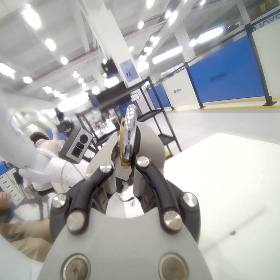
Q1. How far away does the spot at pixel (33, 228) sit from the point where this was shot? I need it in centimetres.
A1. Its depth is about 68.3 centimetres.

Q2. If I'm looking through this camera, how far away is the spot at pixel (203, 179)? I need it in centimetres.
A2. Somewhere near 46.6 centimetres.

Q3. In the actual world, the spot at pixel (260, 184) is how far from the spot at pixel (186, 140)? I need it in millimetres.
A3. It comes to 2010 millimetres.

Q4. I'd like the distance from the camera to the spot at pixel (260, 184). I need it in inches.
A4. 14.0 inches, roughly.

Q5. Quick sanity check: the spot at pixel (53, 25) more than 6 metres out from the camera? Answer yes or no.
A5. No

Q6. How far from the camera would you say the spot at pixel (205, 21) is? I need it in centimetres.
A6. The spot at pixel (205, 21) sits about 451.2 centimetres away.

